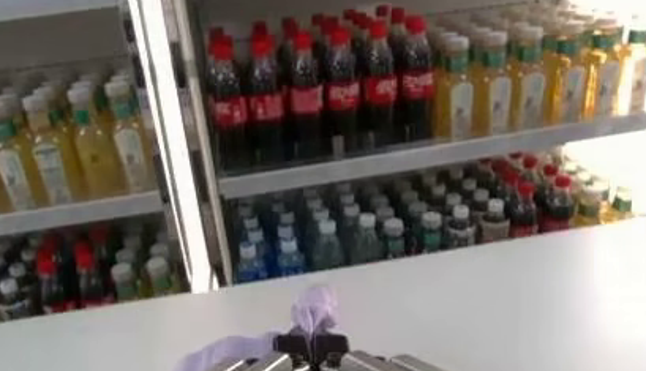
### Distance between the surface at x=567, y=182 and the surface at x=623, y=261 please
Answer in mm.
Approximately 686 millimetres.

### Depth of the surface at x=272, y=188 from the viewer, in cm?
It's about 97.8 centimetres away.

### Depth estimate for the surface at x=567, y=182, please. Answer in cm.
Close to 108.5 centimetres.

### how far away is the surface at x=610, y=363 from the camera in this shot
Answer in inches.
That's 13.1 inches.

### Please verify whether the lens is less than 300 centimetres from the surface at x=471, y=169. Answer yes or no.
Yes

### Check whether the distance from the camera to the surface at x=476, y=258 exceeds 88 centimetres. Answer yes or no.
No

